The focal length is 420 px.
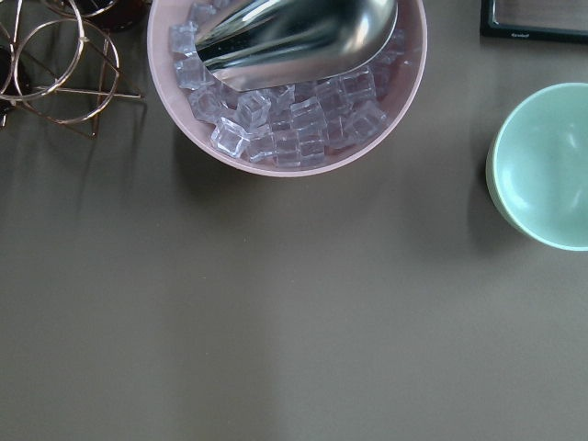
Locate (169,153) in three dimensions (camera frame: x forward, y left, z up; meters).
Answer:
(0.399, 0.118, 0.061)

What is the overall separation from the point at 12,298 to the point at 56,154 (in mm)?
140

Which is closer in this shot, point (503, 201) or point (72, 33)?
point (503, 201)

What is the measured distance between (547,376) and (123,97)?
18.46 inches

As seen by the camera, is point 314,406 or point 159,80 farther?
point 314,406

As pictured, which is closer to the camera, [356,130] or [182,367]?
[356,130]

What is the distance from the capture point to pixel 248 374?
389 millimetres

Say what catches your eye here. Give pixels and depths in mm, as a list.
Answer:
- green bowl (542, 179): 387 mm

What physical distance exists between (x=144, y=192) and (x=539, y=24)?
39.9cm

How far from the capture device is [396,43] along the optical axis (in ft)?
1.084

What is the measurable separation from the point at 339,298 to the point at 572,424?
240 millimetres

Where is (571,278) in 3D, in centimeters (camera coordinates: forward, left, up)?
(39.0, -25.5, -5.5)

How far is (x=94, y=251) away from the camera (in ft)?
1.297

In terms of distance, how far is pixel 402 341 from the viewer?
38.8cm

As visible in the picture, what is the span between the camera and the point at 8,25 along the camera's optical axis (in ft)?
1.325

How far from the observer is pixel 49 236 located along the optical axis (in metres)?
0.396

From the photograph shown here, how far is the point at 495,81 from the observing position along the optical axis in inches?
15.67

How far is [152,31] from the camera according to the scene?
0.304m
